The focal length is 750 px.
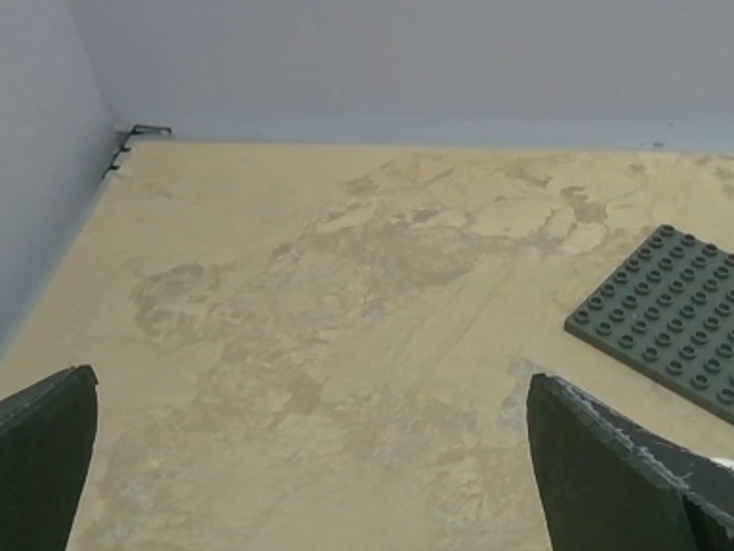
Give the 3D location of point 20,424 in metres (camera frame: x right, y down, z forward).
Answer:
(-0.053, 0.023, 0.112)

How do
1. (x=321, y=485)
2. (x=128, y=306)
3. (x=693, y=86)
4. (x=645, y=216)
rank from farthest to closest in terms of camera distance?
1. (x=693, y=86)
2. (x=645, y=216)
3. (x=128, y=306)
4. (x=321, y=485)

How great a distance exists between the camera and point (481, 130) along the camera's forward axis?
0.671 metres

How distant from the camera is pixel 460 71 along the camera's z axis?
0.644 metres

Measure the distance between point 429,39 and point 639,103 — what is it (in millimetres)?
189

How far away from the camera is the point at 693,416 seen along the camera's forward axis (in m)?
0.434

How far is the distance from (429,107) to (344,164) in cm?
10.0

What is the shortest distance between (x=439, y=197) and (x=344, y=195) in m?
0.077

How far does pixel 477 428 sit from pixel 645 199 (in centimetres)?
25.8

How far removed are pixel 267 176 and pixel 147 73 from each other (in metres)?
0.167

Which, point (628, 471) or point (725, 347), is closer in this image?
point (628, 471)

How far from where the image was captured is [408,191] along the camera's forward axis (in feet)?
1.989

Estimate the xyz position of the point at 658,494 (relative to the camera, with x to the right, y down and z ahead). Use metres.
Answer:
(0.035, 0.026, 0.090)

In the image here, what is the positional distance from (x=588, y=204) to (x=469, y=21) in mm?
180

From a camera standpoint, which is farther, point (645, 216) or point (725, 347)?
point (645, 216)

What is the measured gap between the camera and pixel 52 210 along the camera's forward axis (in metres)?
0.633

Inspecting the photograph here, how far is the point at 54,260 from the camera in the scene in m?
0.576

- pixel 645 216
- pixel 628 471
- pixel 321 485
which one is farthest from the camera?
pixel 645 216

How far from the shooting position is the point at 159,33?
0.657 meters

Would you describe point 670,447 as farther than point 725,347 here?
No

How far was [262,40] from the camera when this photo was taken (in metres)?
0.650

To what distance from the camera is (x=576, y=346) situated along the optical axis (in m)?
0.477

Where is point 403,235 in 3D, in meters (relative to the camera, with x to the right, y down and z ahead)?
(0.027, -0.031, 0.566)
